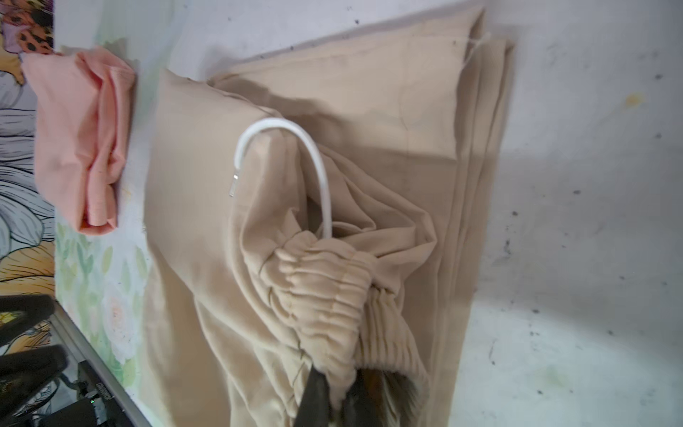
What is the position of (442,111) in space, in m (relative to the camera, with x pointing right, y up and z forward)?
(0.045, 0.045, 0.101)

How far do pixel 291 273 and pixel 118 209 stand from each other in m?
0.37

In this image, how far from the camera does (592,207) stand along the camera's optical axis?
101mm

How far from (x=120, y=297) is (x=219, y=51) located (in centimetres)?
34.3

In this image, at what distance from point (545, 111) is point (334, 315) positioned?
12.3 centimetres

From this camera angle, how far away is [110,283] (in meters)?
0.36

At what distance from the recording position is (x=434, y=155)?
0.387 ft

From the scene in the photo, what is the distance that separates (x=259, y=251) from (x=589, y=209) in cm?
14.0

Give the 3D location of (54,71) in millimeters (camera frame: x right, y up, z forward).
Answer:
(-379, 196, 324)

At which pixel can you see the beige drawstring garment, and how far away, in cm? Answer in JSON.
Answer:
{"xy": [207, 185], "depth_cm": 16.1}

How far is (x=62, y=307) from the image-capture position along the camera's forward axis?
490 mm

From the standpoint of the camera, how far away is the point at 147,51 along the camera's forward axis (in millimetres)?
270

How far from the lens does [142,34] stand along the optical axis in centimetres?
27.2

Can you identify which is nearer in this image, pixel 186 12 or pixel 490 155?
pixel 490 155

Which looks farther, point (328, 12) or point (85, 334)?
point (85, 334)

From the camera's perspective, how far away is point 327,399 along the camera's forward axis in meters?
0.07

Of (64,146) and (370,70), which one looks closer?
(370,70)

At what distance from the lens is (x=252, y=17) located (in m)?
0.19
